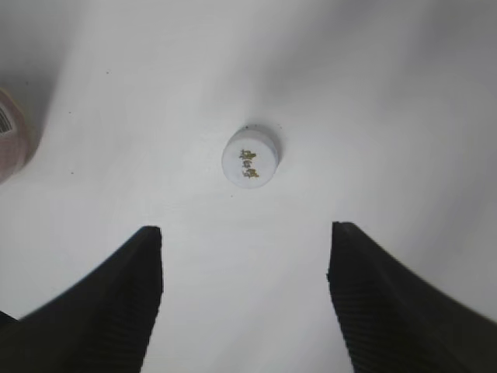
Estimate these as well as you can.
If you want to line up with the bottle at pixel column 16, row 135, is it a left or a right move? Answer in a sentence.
To grasp the bottle at pixel column 16, row 135, the jaws have to slide left.
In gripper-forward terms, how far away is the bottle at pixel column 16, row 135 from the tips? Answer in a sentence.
Only counting the approach direction, the bottle at pixel column 16, row 135 is forward of the fingertip plane by 97 millimeters.
